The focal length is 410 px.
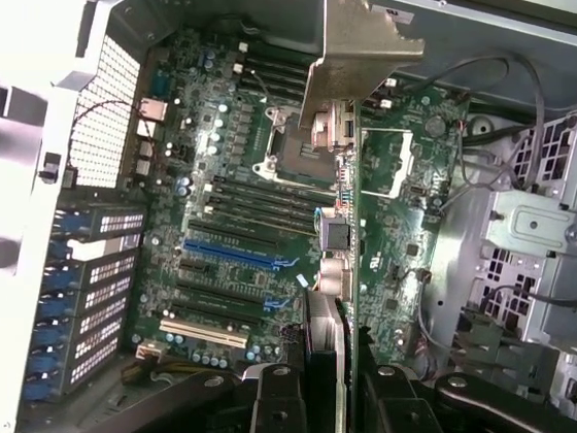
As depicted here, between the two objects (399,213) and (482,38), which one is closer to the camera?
(482,38)

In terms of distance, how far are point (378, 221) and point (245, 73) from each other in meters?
0.194

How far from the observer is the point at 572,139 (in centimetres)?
32.3

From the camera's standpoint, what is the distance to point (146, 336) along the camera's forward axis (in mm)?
410

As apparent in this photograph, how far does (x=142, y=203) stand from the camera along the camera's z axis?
401 millimetres

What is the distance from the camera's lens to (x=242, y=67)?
387 millimetres

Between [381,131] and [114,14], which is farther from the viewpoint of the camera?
[381,131]

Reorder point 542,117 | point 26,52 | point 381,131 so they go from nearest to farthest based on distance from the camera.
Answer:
point 542,117
point 381,131
point 26,52

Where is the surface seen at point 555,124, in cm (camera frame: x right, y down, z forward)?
(23.8, -8.2, 35.2)

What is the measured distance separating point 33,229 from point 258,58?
24.9 cm

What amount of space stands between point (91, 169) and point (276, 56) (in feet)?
0.658

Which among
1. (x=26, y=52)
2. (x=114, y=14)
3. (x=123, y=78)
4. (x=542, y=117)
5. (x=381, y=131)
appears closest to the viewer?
(x=114, y=14)

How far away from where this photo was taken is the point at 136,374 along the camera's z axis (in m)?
0.344

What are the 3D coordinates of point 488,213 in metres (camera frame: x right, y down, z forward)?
(0.164, -0.002, 0.324)

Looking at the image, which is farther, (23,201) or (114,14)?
(23,201)

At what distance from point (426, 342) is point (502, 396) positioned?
33.5 cm

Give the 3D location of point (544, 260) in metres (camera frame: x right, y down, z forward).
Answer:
(0.211, 0.036, 0.323)

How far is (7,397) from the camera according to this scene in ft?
0.862

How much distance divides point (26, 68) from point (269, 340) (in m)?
0.373

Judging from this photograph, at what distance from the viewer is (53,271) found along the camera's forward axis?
28.4cm

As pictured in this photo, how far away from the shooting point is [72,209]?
0.293 meters

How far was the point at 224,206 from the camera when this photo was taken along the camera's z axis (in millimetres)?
402
